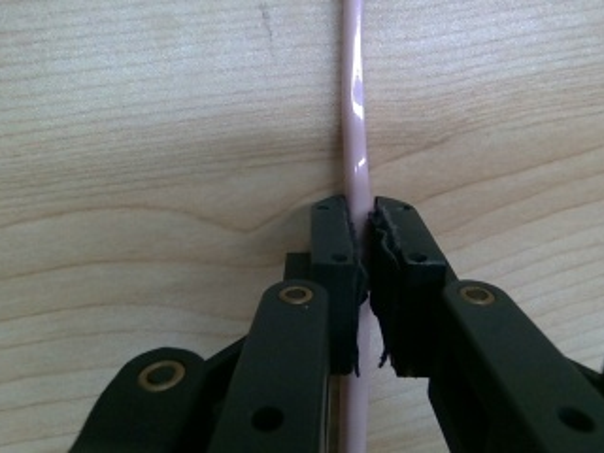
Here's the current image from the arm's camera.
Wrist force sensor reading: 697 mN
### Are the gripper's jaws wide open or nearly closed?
Nearly closed

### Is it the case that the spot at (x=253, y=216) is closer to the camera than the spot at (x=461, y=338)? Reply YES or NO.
NO

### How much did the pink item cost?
I can't tell its price from a photo.

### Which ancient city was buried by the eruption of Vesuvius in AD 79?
Pompeii was buried by that eruption, along with nearby Herculaneum.

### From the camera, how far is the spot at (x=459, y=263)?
approx. 115 mm

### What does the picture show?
A black two-fingered gripper is positioned around a thin, glossy pale pink rod or cord above a light wood-grain surface.

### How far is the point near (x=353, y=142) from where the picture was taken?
approx. 104 mm

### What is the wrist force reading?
697 mN

